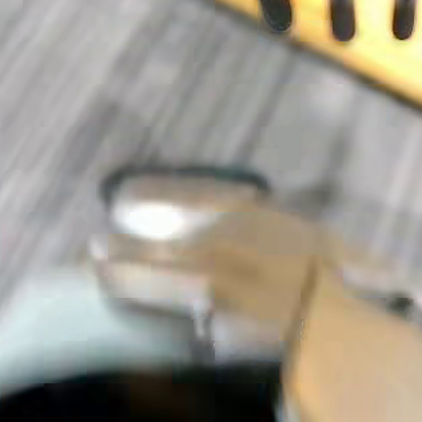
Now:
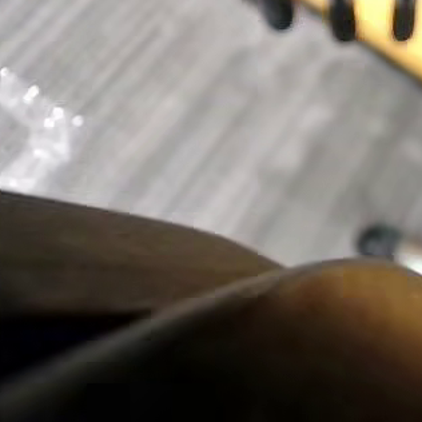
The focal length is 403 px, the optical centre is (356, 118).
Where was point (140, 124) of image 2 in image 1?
out of view
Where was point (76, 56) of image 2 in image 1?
out of view
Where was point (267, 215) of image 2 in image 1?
out of view
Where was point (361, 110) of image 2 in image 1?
[87, 29]
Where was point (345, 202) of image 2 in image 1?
[78, 142]
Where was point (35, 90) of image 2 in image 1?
out of view
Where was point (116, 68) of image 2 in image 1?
out of view
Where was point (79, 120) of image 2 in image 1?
out of view
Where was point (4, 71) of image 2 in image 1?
out of view
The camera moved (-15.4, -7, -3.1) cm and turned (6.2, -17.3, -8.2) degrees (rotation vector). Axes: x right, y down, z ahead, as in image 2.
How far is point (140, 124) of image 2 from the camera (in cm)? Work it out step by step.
Same point in image 1: out of view, so can't triangulate
Depth by eye ≈ 57.1 cm
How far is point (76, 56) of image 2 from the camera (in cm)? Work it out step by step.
Same point in image 1: out of view, so can't triangulate
Depth by eye ≈ 59.7 cm
